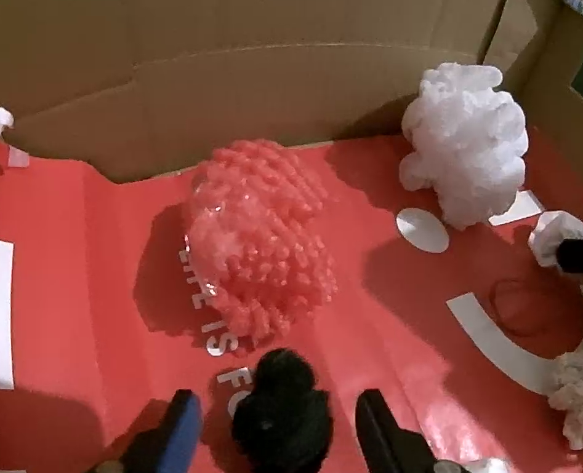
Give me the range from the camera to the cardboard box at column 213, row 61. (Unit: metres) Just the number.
0.16
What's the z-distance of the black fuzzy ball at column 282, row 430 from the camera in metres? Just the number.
0.10
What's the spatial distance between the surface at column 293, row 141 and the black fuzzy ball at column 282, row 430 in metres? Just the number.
0.17
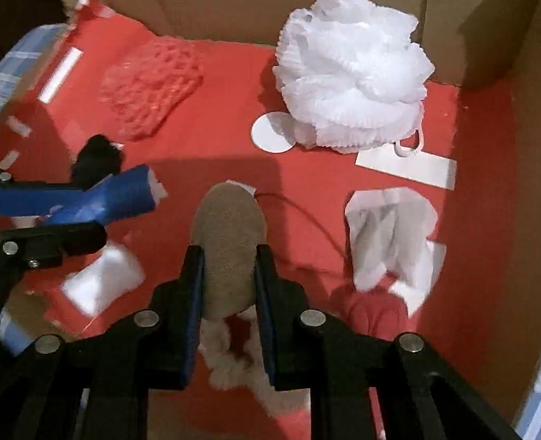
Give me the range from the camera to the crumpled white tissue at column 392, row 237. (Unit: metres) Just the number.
0.16
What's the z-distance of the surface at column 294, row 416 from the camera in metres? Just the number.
0.15
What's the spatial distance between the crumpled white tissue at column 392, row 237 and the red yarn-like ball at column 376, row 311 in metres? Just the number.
0.04
